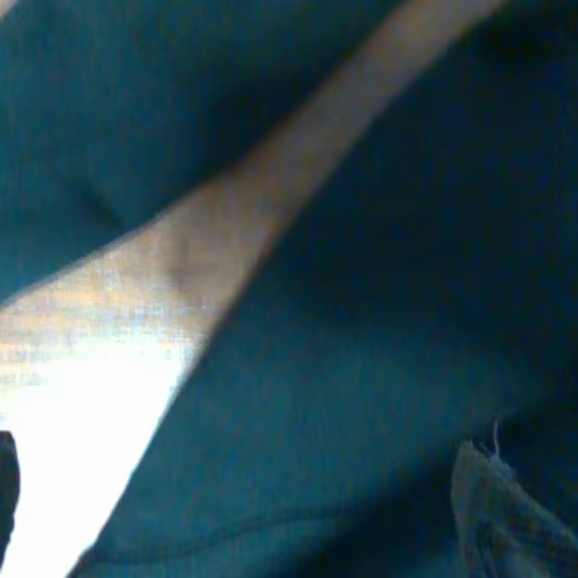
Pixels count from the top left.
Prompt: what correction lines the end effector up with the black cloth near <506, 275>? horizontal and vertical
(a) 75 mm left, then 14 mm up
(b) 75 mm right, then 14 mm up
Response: b

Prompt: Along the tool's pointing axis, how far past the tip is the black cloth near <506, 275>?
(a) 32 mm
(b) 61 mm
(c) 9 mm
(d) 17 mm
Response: b

